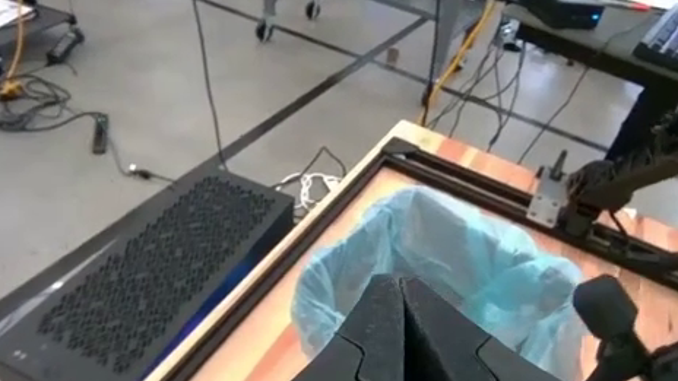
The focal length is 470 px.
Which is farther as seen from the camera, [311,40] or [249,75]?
[311,40]

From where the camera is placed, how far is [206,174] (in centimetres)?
116.0

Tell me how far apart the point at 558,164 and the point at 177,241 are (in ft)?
2.601

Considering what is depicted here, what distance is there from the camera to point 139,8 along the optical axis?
131.78 inches

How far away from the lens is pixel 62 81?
2.500m

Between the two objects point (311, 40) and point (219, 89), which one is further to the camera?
point (311, 40)

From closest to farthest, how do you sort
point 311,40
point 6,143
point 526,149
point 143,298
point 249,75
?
point 143,298, point 6,143, point 526,149, point 249,75, point 311,40

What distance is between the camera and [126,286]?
88.4cm

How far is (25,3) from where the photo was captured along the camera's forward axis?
2.677m

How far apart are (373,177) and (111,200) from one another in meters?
1.368

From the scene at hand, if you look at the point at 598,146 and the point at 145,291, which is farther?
the point at 598,146

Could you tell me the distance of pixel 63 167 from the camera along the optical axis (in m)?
1.992

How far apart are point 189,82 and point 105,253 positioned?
1.914 meters

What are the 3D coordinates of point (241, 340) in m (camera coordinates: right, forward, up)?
(-0.124, 0.601, -0.193)

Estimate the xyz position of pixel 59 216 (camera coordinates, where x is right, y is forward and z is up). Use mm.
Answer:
(-1020, 1770, -98)

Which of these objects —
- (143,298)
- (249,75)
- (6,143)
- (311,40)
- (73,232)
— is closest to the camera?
(143,298)

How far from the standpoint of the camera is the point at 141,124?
2.300 metres

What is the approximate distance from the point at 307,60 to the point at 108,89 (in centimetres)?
119.0

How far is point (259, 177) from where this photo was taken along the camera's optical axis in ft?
6.891

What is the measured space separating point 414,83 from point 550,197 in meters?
2.283

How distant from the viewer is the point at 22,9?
2.635 meters

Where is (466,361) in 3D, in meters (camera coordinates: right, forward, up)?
(0.018, 0.064, -0.024)

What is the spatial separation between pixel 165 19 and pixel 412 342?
3584 millimetres
